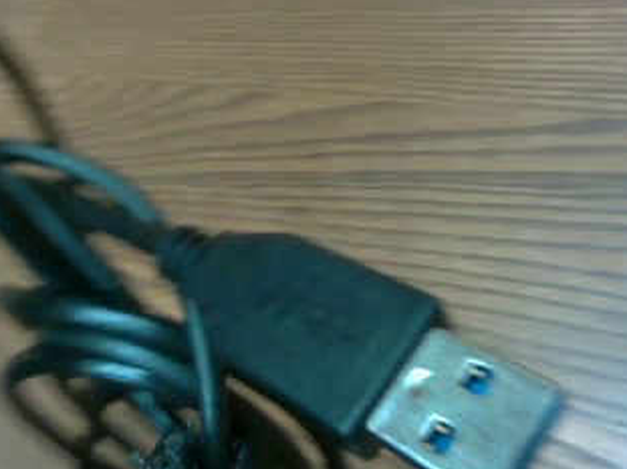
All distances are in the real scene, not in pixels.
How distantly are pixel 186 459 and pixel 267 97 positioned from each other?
31.0 cm

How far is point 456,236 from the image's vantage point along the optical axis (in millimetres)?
286

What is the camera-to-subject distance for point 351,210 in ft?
1.030

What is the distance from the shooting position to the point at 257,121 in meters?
0.366

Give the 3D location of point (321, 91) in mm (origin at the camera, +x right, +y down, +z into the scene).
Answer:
(3, -77, 355)

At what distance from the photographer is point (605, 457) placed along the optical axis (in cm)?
23.0

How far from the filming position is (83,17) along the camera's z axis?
50.1 centimetres

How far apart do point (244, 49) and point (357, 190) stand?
0.137 metres

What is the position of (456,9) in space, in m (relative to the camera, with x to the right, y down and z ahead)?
(0.071, -0.114, 0.339)

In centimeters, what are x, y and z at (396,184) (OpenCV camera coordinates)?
(3.7, -2.3, 31.0)

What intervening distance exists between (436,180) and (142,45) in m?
0.252

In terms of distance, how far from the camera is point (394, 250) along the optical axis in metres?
0.296

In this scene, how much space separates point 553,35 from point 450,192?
87 mm

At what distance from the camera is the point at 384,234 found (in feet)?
0.988

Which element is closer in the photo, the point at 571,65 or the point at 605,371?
the point at 605,371

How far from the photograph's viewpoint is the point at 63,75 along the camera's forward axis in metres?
0.478

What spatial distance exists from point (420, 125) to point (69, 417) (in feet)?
0.763

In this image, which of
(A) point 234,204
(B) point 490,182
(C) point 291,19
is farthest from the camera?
(C) point 291,19

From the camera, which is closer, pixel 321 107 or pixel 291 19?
pixel 321 107

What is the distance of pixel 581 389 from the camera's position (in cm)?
24.2

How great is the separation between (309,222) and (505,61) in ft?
0.384

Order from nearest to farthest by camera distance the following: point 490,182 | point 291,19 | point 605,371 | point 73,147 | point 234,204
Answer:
point 605,371 → point 490,182 → point 234,204 → point 291,19 → point 73,147
